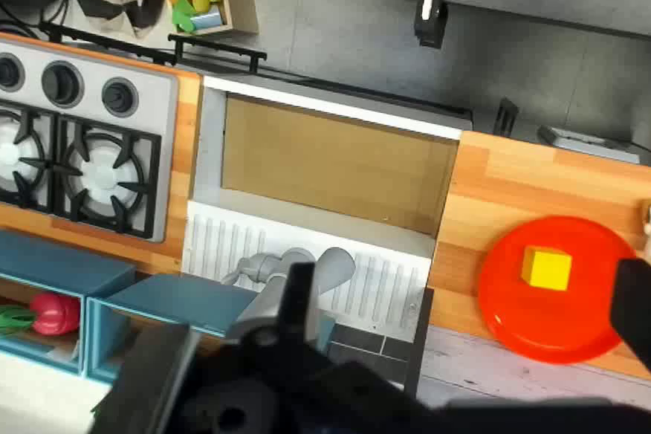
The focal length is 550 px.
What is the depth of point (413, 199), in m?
0.763
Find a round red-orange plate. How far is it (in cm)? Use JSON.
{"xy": [583, 323], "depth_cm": 65.8}
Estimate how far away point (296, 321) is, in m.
0.122
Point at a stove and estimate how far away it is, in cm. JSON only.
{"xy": [70, 139], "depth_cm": 72.1}
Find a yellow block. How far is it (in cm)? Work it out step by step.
Location: (548, 267)
Edges: (522, 264), (570, 273)
Size in pixels = sqrt((570 - 522)^2 + (273 - 264)^2) = 49 px
Actual size ≈ 5.3 cm
Distance = focal length * actual size / size in pixels = 550 * 5.3 / 49 = 59.5 cm
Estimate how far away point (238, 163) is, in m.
0.802
